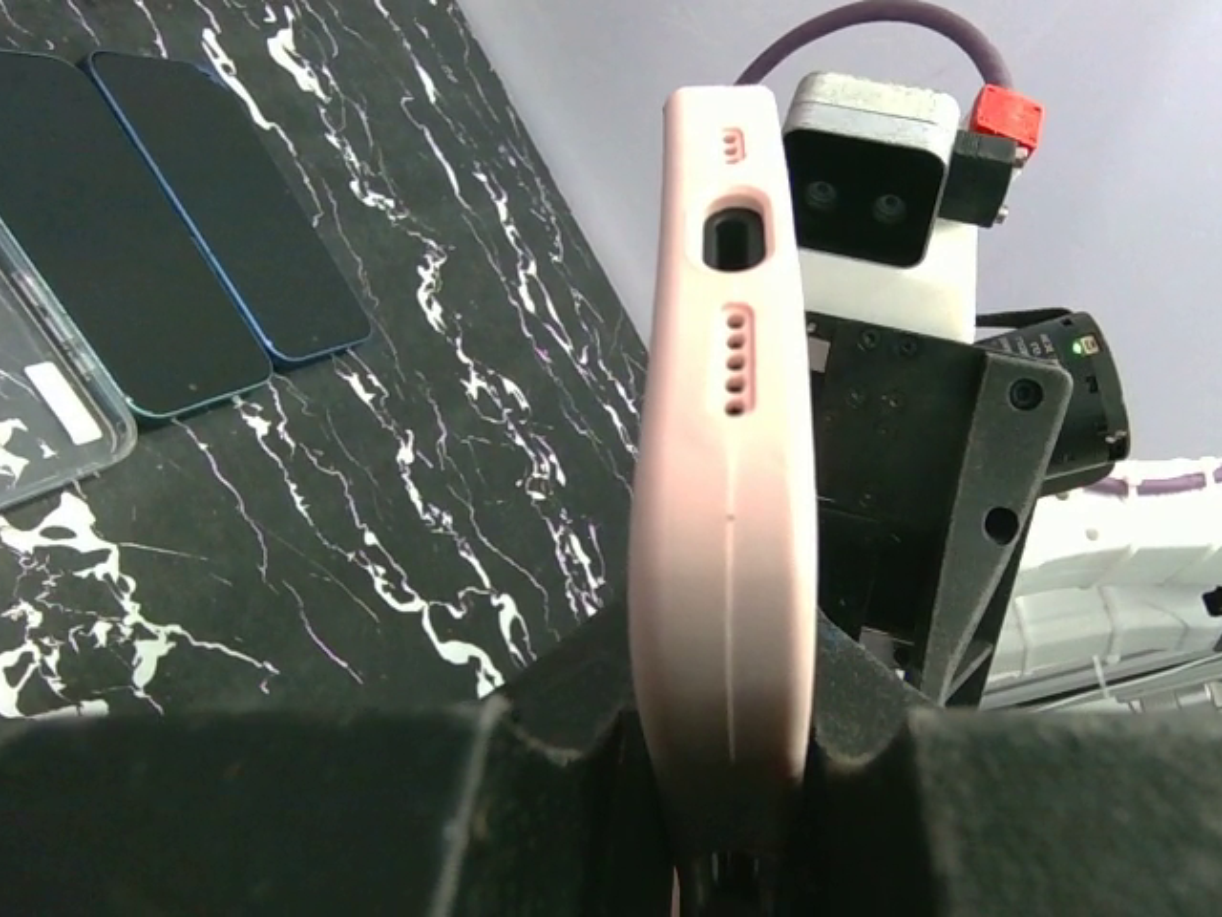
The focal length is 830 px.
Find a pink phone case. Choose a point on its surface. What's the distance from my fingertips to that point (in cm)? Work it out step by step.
Where the fingertips would meet: at (720, 565), depth ≈ 14.9 cm
Pink phone case: at (722, 516), depth ≈ 6.3 cm
Forward = object depth - fingertip depth = 6.3 - 14.9 = -8.6 cm
Right of the fingertips ≈ 0.2 cm
Down from the fingertips ≈ -1.4 cm
Straight-line distance = sqrt(forward^2 + right^2 + down^2) = sqrt((-8.6)^2 + 0.2^2 + (-1.4)^2) = 8.7 cm
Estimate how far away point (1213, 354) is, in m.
0.665
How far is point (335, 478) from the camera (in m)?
0.377
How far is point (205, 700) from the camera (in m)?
0.290
